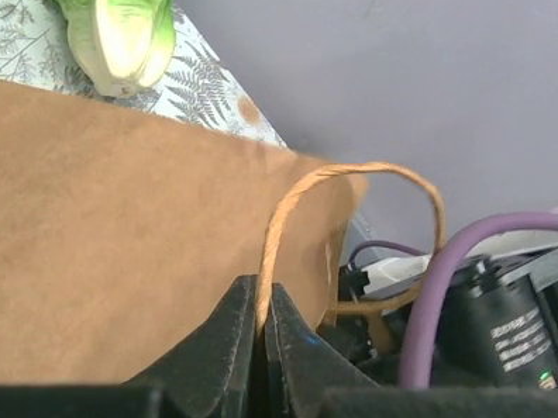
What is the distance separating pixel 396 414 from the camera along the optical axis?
0.106 ft

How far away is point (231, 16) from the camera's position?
73.5 cm

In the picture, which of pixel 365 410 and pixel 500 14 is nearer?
pixel 365 410

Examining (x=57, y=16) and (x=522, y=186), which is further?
(x=522, y=186)

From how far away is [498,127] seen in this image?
2.354 feet

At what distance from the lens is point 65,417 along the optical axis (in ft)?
0.103

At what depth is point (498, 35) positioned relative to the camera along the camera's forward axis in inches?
25.60

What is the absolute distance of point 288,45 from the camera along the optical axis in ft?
2.422

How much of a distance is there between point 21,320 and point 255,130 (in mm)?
580

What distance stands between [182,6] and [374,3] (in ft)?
0.839

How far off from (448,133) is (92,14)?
1.549 ft

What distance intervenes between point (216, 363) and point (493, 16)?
2.155ft

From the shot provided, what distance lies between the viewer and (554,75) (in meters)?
0.656

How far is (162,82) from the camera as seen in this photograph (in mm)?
627

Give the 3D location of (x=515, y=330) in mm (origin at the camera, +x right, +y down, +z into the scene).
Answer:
(87, 45, 205)

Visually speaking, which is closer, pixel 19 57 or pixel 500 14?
pixel 19 57

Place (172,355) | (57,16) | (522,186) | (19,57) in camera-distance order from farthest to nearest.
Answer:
(522,186) → (57,16) → (19,57) → (172,355)

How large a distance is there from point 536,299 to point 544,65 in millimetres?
529

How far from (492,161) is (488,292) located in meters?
0.590

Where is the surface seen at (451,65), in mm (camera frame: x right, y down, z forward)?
(213, -177, 689)

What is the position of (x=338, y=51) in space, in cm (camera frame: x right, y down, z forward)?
(7.7, -20.4, 72.2)

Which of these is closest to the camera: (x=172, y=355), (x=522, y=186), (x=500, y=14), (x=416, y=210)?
(x=172, y=355)

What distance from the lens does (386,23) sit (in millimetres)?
682
